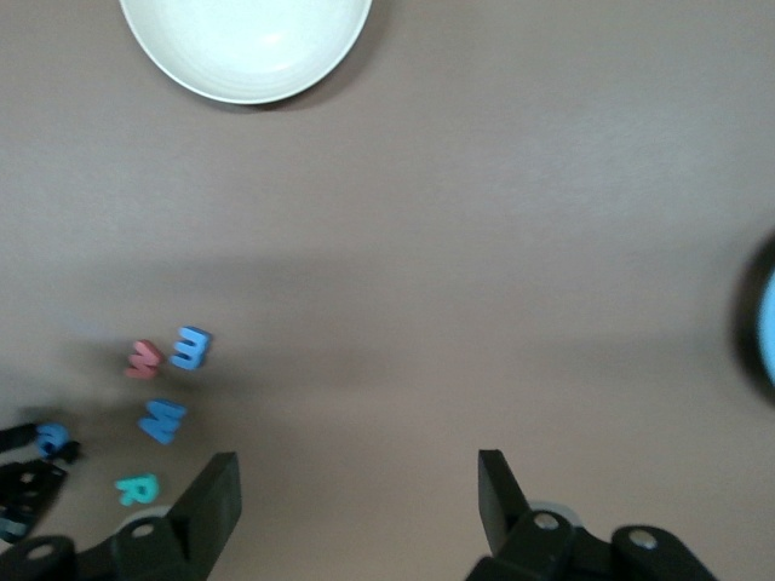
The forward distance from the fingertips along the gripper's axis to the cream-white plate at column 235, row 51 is 240 mm.
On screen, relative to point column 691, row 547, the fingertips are higher.
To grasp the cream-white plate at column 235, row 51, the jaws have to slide left.
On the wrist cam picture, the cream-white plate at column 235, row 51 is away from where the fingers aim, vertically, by 228 mm up.
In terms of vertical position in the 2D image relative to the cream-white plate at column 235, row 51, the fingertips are further down.
